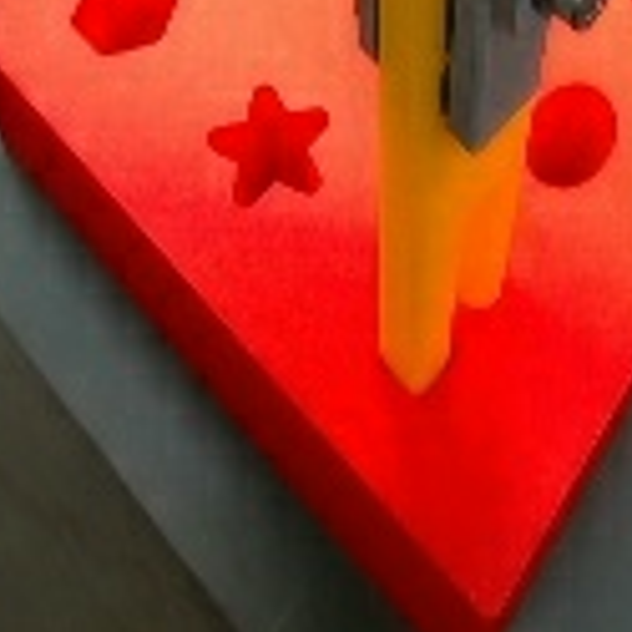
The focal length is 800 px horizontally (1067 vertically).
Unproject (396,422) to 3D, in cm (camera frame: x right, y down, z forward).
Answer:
(2.1, 2.0, 20.7)

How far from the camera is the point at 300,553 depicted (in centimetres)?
24.5

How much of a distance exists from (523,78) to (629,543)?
0.483ft

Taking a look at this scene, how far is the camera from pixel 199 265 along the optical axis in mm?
228

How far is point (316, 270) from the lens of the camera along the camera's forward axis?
22.6 cm

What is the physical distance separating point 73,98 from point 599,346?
6.72 inches

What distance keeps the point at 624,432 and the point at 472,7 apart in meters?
0.170

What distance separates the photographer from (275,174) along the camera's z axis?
0.258 metres

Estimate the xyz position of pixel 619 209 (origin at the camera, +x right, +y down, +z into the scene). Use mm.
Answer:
(92, -24, 231)

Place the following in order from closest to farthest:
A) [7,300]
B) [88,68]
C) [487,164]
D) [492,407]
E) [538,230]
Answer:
[487,164] < [492,407] < [538,230] < [88,68] < [7,300]

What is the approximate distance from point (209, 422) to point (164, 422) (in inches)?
0.58

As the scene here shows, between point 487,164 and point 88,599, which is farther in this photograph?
point 88,599

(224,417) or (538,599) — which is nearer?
(538,599)

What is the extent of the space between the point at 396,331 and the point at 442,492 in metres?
0.033

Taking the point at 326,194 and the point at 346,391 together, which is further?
the point at 326,194

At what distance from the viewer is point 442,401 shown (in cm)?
20.8

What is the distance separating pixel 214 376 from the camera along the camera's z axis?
0.258m

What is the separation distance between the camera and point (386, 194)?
0.165 meters

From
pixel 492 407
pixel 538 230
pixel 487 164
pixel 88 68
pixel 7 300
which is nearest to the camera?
pixel 487 164

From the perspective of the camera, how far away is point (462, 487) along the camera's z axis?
0.652 feet

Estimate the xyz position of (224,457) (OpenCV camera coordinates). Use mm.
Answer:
(-28, 33, 259)

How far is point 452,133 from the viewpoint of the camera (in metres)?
0.139

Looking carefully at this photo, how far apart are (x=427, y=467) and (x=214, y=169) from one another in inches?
3.73
